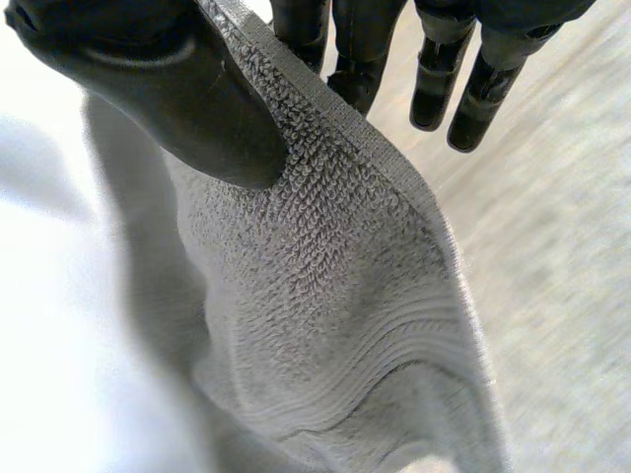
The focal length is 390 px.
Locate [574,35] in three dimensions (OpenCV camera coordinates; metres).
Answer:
(0.419, -0.315, 0.614)

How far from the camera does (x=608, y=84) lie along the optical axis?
1.894 ft

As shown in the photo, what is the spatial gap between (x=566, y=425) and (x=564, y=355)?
88 mm

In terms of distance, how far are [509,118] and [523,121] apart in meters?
0.021

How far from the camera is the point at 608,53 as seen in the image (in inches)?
23.13

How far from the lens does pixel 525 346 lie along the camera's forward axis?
0.543 metres

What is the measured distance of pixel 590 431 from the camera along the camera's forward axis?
0.492m

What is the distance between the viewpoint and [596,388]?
49.9cm

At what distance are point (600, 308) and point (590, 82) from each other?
0.343m

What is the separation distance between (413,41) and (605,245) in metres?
0.480

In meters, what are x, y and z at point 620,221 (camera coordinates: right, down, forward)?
(0.425, -0.017, 0.529)

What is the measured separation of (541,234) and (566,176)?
9.4 cm

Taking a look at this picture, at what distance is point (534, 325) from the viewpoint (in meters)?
0.544

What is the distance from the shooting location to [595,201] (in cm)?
54.7

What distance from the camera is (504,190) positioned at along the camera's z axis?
1.981 feet

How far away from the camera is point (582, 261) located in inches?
21.17

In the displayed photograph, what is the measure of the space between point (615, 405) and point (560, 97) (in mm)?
446

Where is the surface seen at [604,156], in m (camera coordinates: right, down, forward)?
(0.423, -0.112, 0.556)
